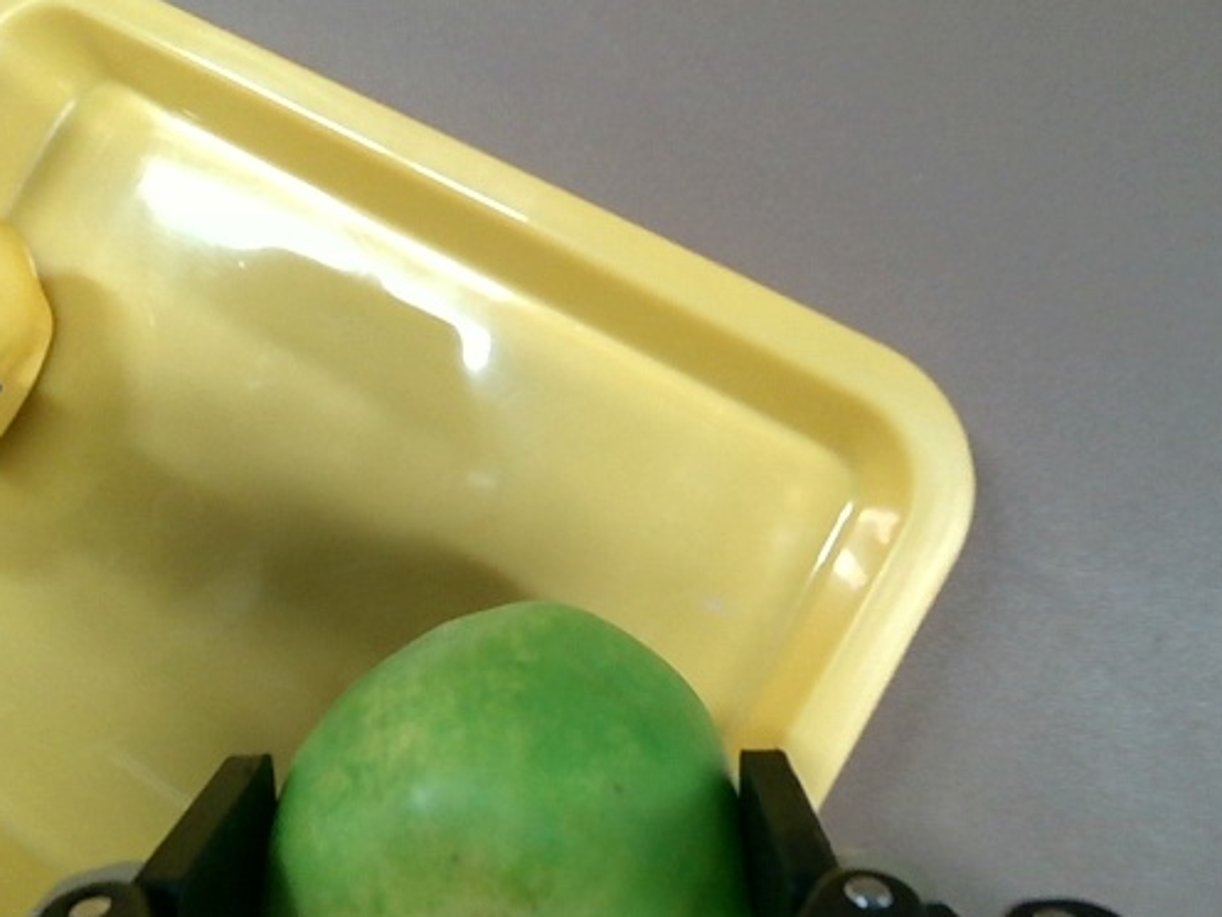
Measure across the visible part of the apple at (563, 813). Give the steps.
Physical size ~ 6.8 cm
Edge pixels: (277, 813), (740, 813)
Apparent size = 740 - 277 = 463 px
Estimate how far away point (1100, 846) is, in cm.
22.6
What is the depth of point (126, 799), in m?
0.27
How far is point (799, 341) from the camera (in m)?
0.23
